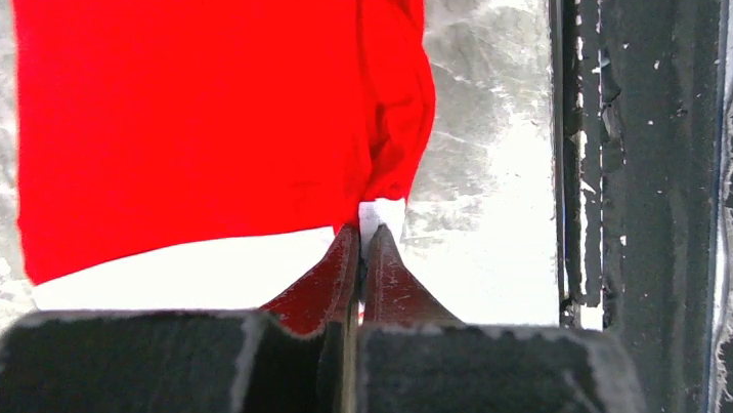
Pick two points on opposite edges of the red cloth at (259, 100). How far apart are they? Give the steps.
True size ≈ 17.0 cm
Opposite edges: (17, 110), (433, 94)
Apparent size = √((433 − 17)² + (110 − 94)²) = 416 px
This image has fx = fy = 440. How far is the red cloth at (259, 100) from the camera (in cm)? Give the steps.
Distance from the camera = focal length × true size ÷ apparent size = 440 × 17.0 ÷ 416 = 18.0 cm
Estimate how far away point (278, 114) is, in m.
0.184
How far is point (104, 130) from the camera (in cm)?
18.3
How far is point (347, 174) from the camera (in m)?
0.173
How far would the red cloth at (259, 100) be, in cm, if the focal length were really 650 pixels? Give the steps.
Distance from the camera = focal length × true size ÷ apparent size = 650 × 17.0 ÷ 416 = 26.6 cm
